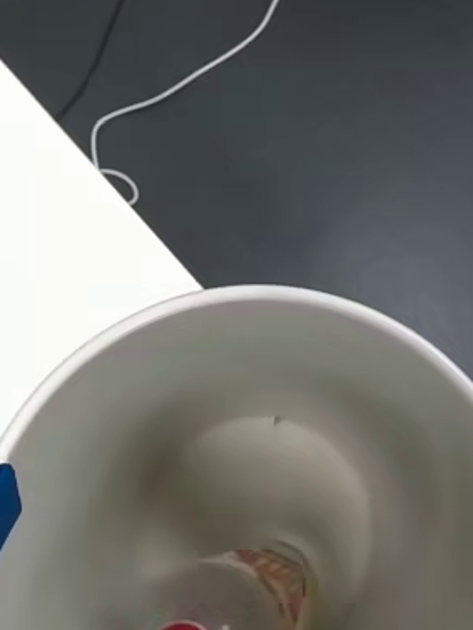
What's the camera's distance to the spot at pixel (4, 12) in millimetres?
Answer:
Approximately 1515 millimetres
Estimate how far from the lens the spot at pixel (263, 488) is. (in millimetres)
Answer:
Approximately 464 millimetres
By what amount is the spot at pixel (203, 443) deeper than the spot at pixel (450, 366) in millimetres?
Answer:
Approximately 217 millimetres
Please estimate how far the spot at pixel (4, 12) lies from the spot at pixel (458, 512). (in millimetres)
Answer:
Approximately 1591 millimetres
Judging from the image, how far is the spot at pixel (365, 443) from the spot at pixel (203, 443) in millimetres?
Answer:
Approximately 125 millimetres
